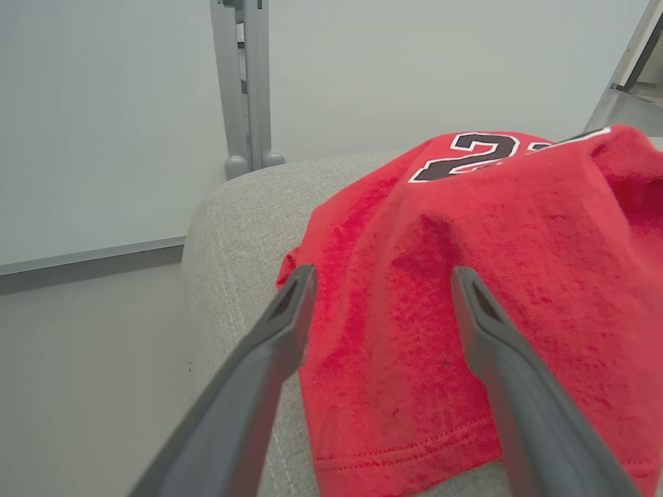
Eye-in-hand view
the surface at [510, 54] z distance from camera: 27in
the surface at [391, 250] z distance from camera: 6in
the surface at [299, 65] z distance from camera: 23in
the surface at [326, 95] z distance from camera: 24in
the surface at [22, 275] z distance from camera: 27in
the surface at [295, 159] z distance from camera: 27in
